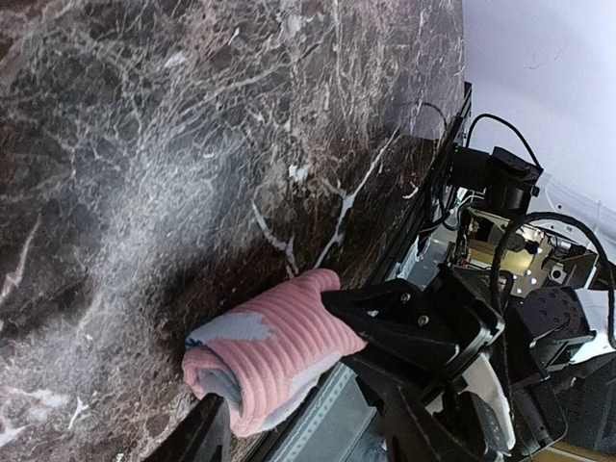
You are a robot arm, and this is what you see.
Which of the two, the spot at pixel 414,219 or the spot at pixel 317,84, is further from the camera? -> spot at pixel 414,219
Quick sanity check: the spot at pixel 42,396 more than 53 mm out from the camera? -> Yep.
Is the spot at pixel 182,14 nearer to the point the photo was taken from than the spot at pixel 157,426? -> Yep.
